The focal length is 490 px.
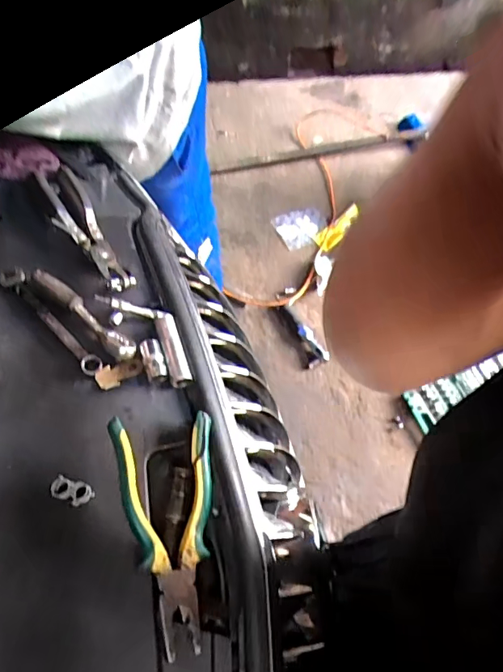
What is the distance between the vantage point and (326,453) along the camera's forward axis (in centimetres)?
136.3

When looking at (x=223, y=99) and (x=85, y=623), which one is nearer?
(x=85, y=623)

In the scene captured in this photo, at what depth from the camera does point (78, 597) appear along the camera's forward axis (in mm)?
417

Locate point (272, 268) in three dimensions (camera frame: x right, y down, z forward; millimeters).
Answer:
(73, -230, 1684)

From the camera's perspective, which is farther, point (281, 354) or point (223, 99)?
point (223, 99)

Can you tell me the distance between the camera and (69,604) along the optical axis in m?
0.414

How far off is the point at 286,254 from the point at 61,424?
1314 millimetres

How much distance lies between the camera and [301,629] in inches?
17.39

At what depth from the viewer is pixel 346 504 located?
1.317 m

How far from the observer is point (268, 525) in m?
0.464

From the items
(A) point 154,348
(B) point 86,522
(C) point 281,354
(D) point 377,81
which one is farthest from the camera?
(D) point 377,81

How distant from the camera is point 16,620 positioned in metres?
0.402

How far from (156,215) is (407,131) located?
5.698ft

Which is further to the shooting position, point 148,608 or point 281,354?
point 281,354

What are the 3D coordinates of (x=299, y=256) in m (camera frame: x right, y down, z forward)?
(0.167, -0.276, 1.709)

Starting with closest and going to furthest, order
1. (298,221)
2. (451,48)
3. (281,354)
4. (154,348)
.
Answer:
(154,348) → (281,354) → (298,221) → (451,48)

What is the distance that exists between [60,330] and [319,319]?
1082 millimetres

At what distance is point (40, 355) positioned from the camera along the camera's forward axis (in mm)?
494

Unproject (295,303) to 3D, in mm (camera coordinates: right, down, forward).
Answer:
(140, -104, 1563)

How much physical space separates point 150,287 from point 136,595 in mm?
307

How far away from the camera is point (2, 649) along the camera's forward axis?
390mm

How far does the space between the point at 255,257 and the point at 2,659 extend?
4.590 feet

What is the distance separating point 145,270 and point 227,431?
21.4 cm
